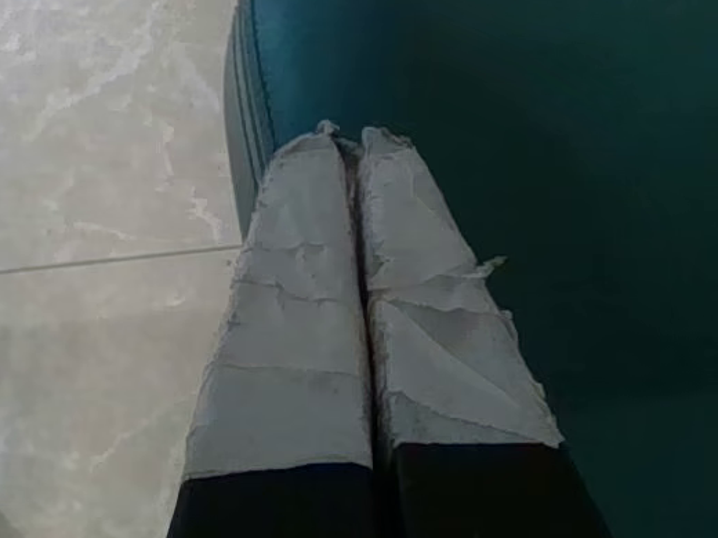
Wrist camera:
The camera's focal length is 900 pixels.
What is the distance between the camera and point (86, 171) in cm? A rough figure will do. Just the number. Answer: 98
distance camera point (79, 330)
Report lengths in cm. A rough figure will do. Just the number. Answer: 87
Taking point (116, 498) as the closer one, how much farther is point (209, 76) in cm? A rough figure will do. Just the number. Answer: 31
